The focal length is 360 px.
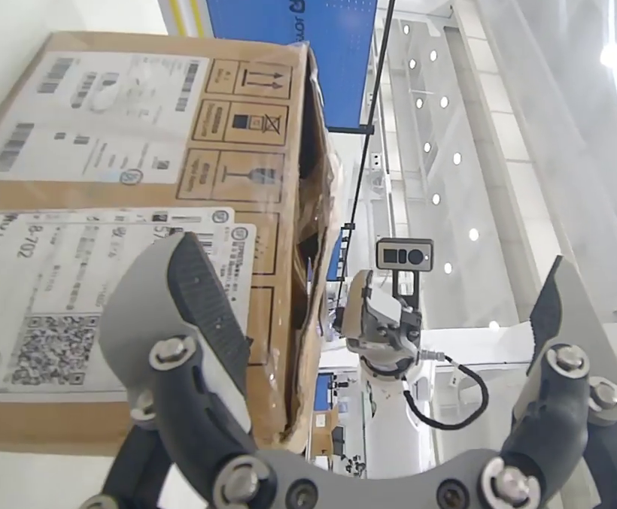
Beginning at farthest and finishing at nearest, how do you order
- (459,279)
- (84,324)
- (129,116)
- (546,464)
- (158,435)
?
(459,279) → (129,116) → (84,324) → (158,435) → (546,464)

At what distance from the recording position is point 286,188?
0.182m

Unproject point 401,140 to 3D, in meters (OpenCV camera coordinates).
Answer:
(2.044, -2.536, 7.706)

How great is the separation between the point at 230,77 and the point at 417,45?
9.166 metres

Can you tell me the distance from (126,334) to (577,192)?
21.057ft

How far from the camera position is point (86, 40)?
0.782 ft

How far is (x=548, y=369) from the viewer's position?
0.075m

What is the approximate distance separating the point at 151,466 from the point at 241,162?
0.461 feet

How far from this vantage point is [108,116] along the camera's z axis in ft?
0.673

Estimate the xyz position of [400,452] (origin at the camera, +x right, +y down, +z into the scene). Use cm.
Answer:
(10.4, 22.8, 40.0)

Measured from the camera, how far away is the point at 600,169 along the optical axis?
14.707 feet

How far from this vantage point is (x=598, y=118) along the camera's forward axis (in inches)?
174.02

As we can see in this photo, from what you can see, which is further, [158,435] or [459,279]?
[459,279]

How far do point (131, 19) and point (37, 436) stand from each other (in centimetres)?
35.2

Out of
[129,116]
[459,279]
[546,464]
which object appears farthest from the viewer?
[459,279]

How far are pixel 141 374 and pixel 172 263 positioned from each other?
1.10 inches

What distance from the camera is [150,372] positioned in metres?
0.087

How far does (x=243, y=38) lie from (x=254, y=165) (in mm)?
2351

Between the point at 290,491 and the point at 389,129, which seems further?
the point at 389,129

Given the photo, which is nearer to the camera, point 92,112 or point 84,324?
point 84,324

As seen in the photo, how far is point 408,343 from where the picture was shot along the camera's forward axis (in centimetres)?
33.5

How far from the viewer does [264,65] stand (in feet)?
0.746

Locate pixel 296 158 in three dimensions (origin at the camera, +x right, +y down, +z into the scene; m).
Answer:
(-0.006, -0.051, 0.192)
